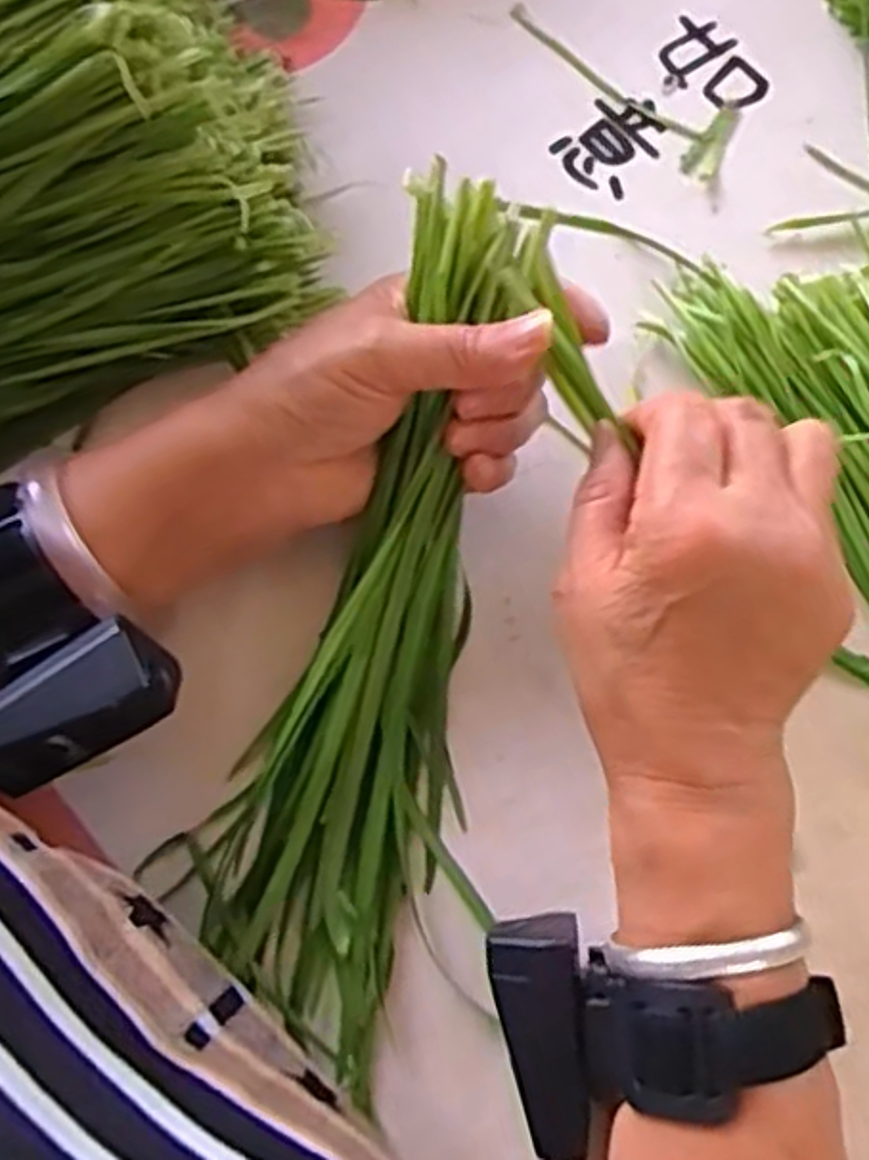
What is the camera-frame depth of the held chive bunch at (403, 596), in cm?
38.0
